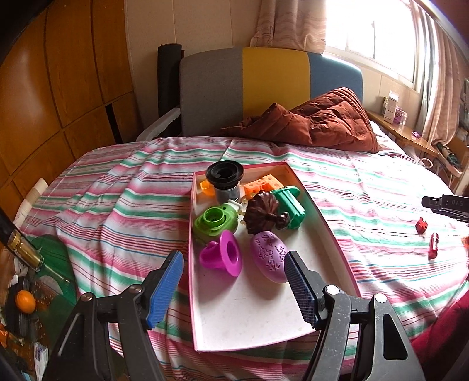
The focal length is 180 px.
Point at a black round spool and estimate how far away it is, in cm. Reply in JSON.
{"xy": [223, 175], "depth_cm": 27.0}
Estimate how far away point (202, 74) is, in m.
0.818
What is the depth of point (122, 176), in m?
0.410
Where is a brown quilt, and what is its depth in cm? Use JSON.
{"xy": [334, 121], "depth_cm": 45.8}
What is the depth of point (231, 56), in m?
0.747
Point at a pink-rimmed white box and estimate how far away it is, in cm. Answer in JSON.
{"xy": [246, 311], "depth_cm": 18.1}
